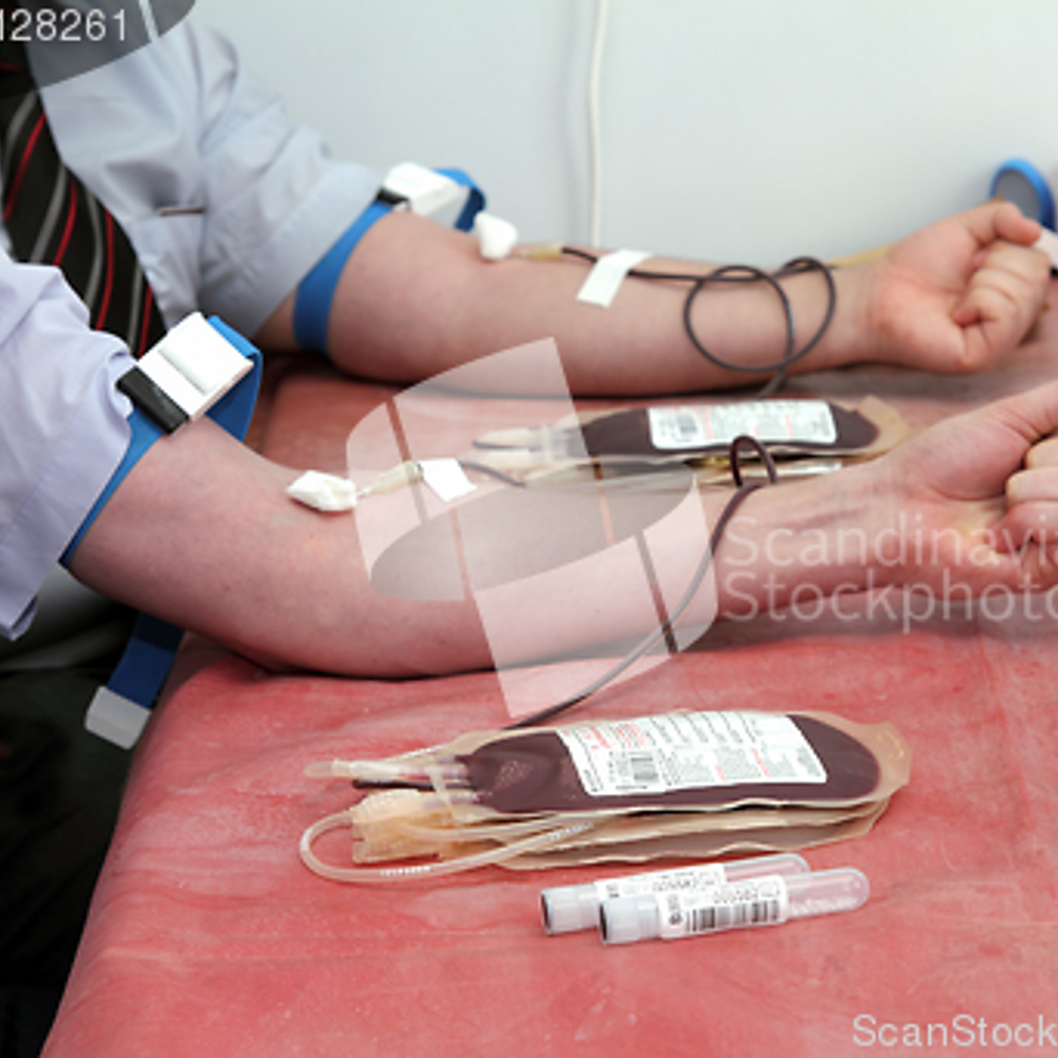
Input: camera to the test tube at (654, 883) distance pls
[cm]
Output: 73.5 centimeters
